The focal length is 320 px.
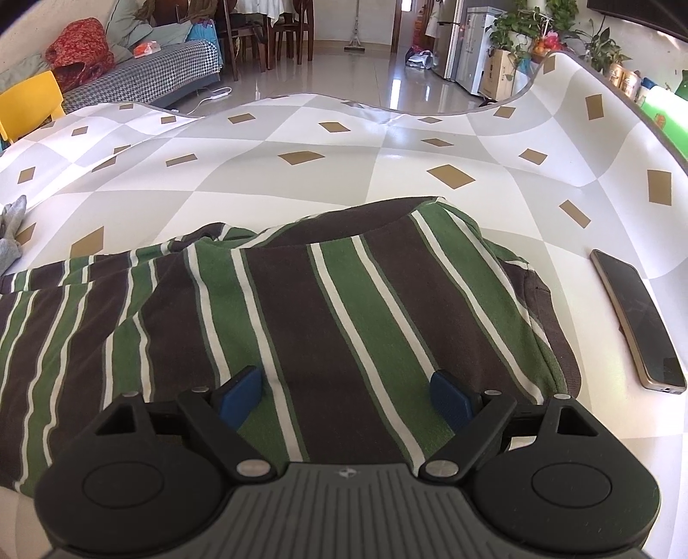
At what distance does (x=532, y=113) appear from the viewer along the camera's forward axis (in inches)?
19.11

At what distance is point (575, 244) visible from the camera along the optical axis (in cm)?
26.9

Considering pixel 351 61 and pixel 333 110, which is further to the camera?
pixel 351 61

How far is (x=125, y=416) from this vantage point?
0.231ft

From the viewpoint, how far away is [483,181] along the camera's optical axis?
0.33 m

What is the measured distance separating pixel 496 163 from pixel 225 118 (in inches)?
18.47

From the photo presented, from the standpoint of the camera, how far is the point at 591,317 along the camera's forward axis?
203 millimetres

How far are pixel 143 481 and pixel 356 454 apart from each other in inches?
4.23

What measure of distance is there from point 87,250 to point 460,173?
408 mm

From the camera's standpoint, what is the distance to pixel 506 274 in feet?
0.62

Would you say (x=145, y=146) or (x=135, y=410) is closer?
(x=135, y=410)

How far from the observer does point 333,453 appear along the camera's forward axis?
0.445 ft

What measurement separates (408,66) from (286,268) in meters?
3.61

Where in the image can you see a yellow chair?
(26, 105)

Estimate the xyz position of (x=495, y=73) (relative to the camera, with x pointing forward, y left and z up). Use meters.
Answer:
(1.469, -0.929, 1.404)

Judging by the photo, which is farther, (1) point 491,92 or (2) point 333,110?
(1) point 491,92

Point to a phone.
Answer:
(636, 318)

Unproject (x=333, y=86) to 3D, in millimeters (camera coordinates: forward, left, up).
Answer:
(1830, 87, 1441)

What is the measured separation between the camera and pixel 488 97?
1629 mm
